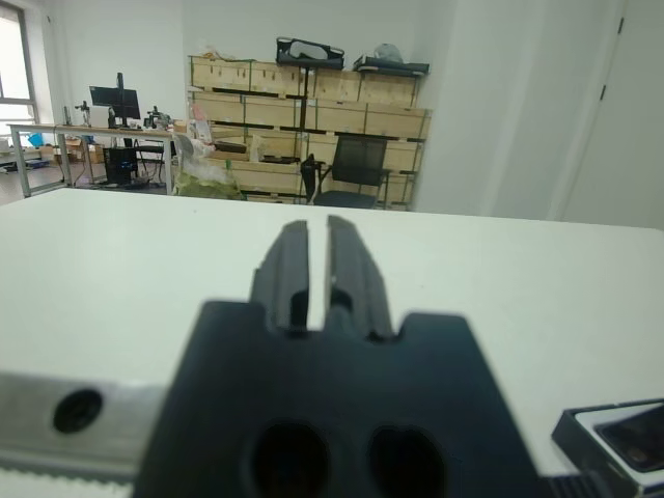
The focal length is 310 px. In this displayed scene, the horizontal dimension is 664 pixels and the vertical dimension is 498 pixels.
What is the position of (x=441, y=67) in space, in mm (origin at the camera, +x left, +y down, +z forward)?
(-977, -1399, 2337)

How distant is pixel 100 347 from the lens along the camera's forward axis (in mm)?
215

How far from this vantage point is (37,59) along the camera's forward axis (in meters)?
3.65

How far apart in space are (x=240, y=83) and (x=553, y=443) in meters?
3.10

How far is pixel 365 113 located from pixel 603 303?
2.69 metres

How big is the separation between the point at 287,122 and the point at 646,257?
2.73 meters

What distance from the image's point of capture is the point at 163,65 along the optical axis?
3.62 m

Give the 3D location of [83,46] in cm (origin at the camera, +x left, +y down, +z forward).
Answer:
(281.1, -249.8, 365.6)

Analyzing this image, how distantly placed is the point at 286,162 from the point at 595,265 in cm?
273.9

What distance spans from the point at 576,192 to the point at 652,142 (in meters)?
0.61

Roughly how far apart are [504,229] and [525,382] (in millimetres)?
465

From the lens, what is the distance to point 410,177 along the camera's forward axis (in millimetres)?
2814

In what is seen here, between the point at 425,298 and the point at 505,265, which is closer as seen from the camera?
the point at 425,298

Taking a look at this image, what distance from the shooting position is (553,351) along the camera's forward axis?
254 millimetres

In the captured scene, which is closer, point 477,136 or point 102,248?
point 102,248

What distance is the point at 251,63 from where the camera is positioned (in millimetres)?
2666

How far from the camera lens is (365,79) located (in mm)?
2661

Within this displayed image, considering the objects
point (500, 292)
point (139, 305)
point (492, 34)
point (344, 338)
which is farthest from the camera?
point (492, 34)

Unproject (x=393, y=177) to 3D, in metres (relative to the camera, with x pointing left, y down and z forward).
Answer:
(-0.733, -0.666, 2.805)

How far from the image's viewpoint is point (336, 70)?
104.62 inches

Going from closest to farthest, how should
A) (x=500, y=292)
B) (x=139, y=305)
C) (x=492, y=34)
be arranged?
(x=139, y=305), (x=500, y=292), (x=492, y=34)

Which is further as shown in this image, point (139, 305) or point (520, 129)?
point (520, 129)

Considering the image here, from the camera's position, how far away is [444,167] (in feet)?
8.49
